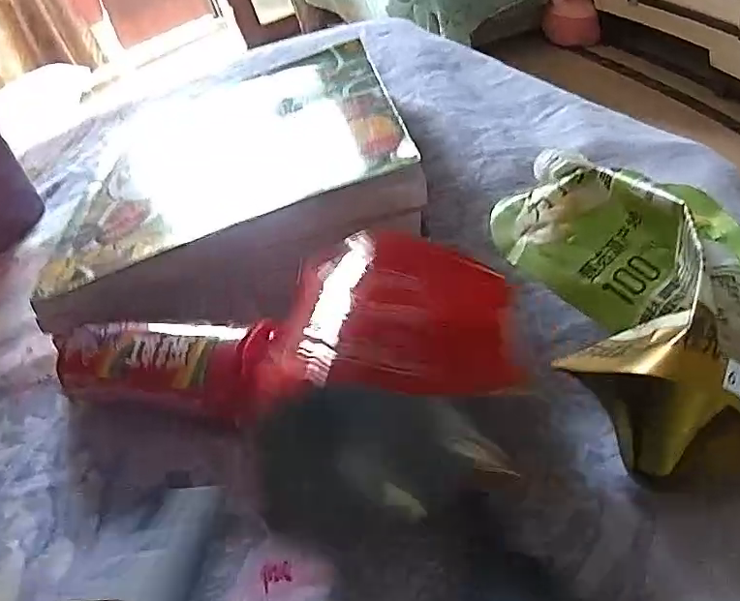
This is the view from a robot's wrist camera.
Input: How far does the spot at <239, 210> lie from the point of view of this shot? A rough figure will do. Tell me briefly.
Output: The estimated depth of the spot at <239, 210> from the camera is 8 in.
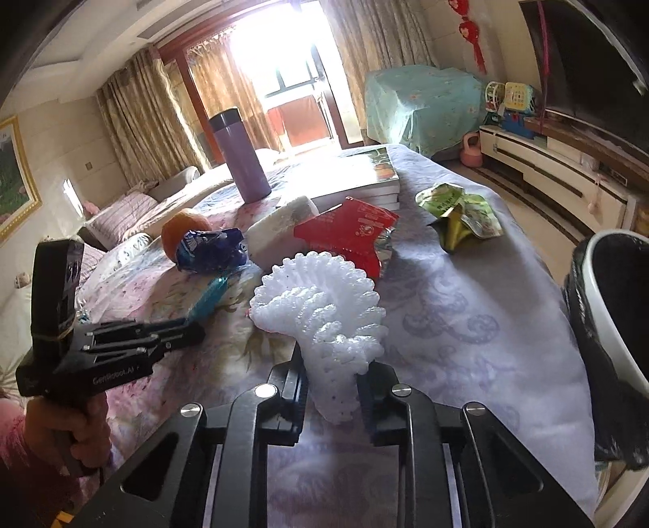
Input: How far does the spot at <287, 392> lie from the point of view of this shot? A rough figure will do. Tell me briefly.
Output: The estimated depth of the spot at <287, 392> from the camera is 3 in.
